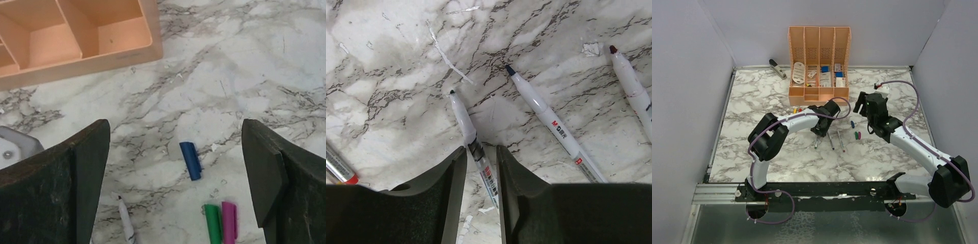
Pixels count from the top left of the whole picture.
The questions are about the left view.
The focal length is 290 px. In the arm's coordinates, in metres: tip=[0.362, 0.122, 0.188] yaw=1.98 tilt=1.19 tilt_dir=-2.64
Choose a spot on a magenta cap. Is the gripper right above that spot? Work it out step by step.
Magenta cap: pixel (229, 223)
Where the gripper would land: (216, 152)
Offset right in the image ~ 0.010 m
Offset up in the image ~ -0.069 m
Image right, in the arm's axes = (cos(yaw), sin(yaw)) = (cos(1.98), sin(1.98)) = (-0.398, 0.917)
Image up, in the arm's axes = (-sin(yaw), cos(yaw)) = (-0.917, -0.398)
Move = offset right * image right + offset up * image up = 0.010 * (-0.398, 0.917) + (-0.069) * (-0.917, -0.398) = (0.059, 0.037) m
New position = tip + move = (0.362, 0.122) + (0.059, 0.037) = (0.421, 0.159) m
Length of the move = sqrt(0.059**2 + 0.037**2) = 0.070 m
Lined up (within 0.02 m)? 0.070 >= 0.02, so no
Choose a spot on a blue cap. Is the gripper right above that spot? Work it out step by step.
Blue cap: pixel (190, 160)
Where the gripper would land: (216, 152)
Offset right in the image ~ -0.028 m
Offset up in the image ~ -0.009 m
Image right, in the arm's axes = (cos(yaw), sin(yaw)) = (cos(1.98), sin(1.98)) = (-0.398, 0.917)
Image up, in the arm's axes = (-sin(yaw), cos(yaw)) = (-0.917, -0.398)
Move = offset right * image right + offset up * image up = -0.028 * (-0.398, 0.917) + (-0.009) * (-0.917, -0.398) = (0.019, -0.022) m
New position = tip + move = (0.362, 0.122) + (0.019, -0.022) = (0.381, 0.100) m
Length of the move = sqrt(0.019**2 + (-0.022)**2) = 0.029 m
Lined up (within 0.02 m)? 0.029 >= 0.02, so no
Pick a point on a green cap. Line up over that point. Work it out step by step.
Green cap: pixel (213, 226)
Where the gripper would land: (216, 152)
Offset right in the image ~ -0.005 m
Offset up in the image ~ -0.072 m
Image right, in the arm's axes = (cos(yaw), sin(yaw)) = (cos(1.98), sin(1.98)) = (-0.398, 0.917)
Image up, in the arm's axes = (-sin(yaw), cos(yaw)) = (-0.917, -0.398)
Move = offset right * image right + offset up * image up = -0.005 * (-0.398, 0.917) + (-0.072) * (-0.917, -0.398) = (0.068, 0.024) m
New position = tip + move = (0.362, 0.122) + (0.068, 0.024) = (0.430, 0.146) m
Length of the move = sqrt(0.068**2 + 0.024**2) = 0.072 m
Lined up before moving (within 0.02 m)? 0.072 >= 0.02, so no
